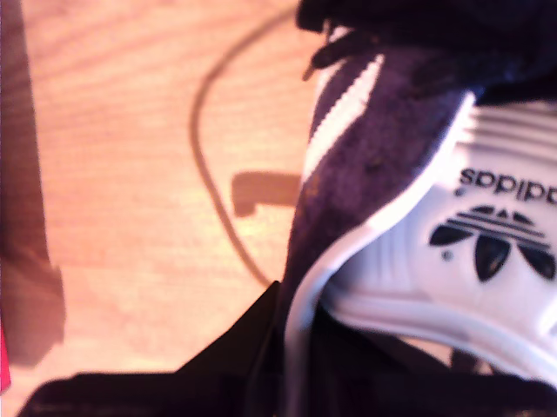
Q: distance from camera to the spot at (104,322), in cm? Round it. Leave out the unit.
A: 19
Q: Pick the farther one: the spot at (97,218) or the spot at (362,354).
A: spot at (97,218)
Q: What distance is the spot at (173,176) from the camera at, in cm? Round it. Leave out the unit.
A: 17
Q: distance from the spot at (362,354) to the spot at (173,176), in cm? Round it. Leave out the unit.
A: 11
Q: What distance is the spot at (97,287) from the camera at, in cm? Round it. Leave out the unit.
A: 19
Q: Tell me how far into the scene the spot at (3,341) sits, measured from the camera. In cm, please. Round it. Leave out the unit.
A: 19
